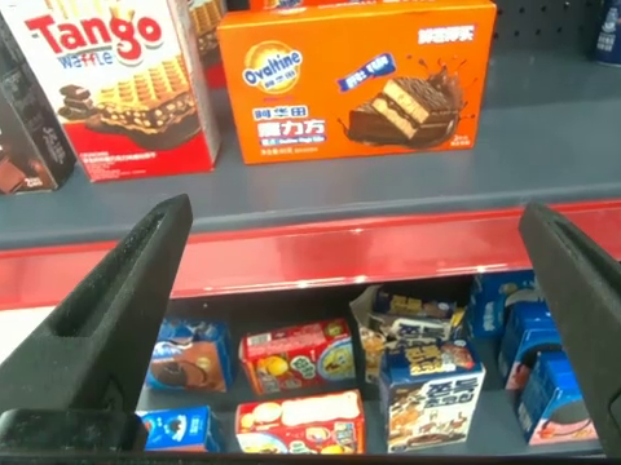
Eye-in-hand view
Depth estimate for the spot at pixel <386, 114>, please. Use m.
0.297 m
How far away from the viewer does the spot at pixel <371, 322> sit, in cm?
52.1 cm
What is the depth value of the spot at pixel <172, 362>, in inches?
21.7 in
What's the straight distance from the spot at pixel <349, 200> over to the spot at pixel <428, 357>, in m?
0.290 m
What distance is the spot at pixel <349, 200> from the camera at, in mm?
271 mm
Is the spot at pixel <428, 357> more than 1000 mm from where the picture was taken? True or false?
false
